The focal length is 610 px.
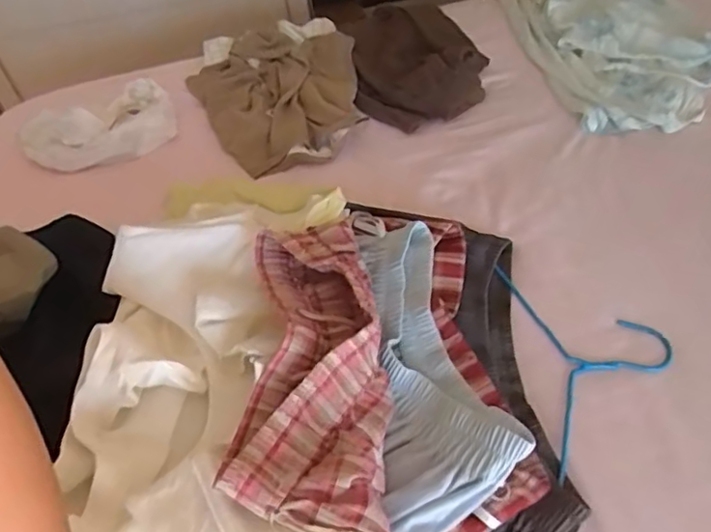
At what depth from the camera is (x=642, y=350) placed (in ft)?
1.946

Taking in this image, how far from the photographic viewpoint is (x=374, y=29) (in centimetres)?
105.3

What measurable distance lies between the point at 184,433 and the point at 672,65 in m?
0.809

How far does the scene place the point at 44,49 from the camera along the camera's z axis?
1.386 metres

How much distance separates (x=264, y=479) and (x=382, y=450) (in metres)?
0.103

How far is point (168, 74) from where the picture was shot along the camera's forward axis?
3.237ft

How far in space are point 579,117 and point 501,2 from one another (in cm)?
37.9

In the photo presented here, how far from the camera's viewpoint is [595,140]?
809 mm

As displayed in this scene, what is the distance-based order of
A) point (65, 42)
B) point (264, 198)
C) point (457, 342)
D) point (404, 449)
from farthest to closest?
point (65, 42) > point (264, 198) > point (457, 342) > point (404, 449)

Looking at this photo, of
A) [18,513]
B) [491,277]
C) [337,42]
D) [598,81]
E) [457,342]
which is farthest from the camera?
[337,42]

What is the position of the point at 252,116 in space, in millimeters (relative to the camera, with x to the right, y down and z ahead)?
(-148, -216, 865)

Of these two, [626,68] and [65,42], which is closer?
[626,68]

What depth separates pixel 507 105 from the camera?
2.913 feet

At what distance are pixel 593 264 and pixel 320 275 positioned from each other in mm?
292

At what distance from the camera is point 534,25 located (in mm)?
1017

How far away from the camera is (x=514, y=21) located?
1.028 m

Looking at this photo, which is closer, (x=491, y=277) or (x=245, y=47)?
(x=491, y=277)

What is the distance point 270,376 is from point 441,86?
510 mm

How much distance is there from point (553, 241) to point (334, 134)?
0.330m

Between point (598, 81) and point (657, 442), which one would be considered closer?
point (657, 442)

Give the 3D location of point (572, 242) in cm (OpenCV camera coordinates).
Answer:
(23.6, -2.6, 66.3)

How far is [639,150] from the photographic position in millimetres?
807

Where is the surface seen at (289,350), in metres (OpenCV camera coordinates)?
(-0.055, 0.069, 0.506)
